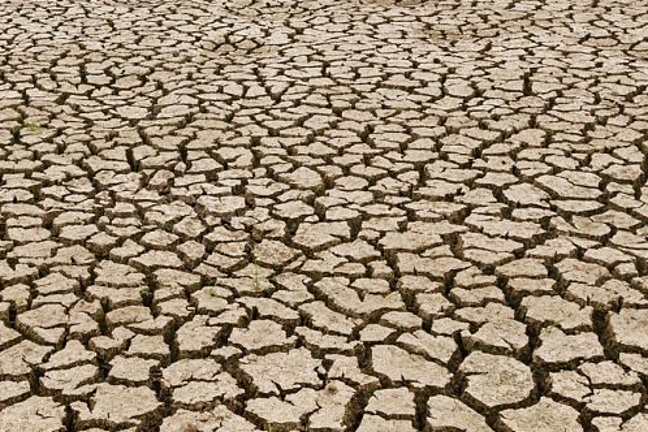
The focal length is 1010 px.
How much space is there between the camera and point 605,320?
2.85 meters

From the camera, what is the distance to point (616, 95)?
466 cm

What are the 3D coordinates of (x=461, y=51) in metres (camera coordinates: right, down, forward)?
(0.71, -0.86, 5.32)

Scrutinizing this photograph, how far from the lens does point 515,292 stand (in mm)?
2981

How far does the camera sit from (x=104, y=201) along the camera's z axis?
345 centimetres

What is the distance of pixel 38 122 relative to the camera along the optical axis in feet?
13.6

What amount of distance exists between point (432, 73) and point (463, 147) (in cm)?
100

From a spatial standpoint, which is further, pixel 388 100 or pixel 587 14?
pixel 587 14

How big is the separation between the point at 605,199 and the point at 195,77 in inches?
81.4

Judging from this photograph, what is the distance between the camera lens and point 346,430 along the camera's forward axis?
2356 mm

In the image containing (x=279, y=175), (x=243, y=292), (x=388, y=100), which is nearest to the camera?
(x=243, y=292)

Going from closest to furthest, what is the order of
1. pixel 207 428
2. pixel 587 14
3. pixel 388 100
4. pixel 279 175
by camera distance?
1. pixel 207 428
2. pixel 279 175
3. pixel 388 100
4. pixel 587 14

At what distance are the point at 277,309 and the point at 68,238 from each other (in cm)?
79

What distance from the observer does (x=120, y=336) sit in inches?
105

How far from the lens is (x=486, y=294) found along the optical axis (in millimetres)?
2961

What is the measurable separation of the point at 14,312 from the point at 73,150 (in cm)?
125

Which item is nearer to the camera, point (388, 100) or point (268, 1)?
point (388, 100)

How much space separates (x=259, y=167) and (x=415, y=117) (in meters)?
0.87

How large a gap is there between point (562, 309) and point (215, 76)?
243 centimetres

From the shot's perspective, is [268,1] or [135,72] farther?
[268,1]

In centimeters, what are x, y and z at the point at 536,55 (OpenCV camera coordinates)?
(109, -83, 526)

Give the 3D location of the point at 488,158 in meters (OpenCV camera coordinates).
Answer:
(0.63, -0.23, 3.93)

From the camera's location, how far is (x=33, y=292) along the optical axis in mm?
2863
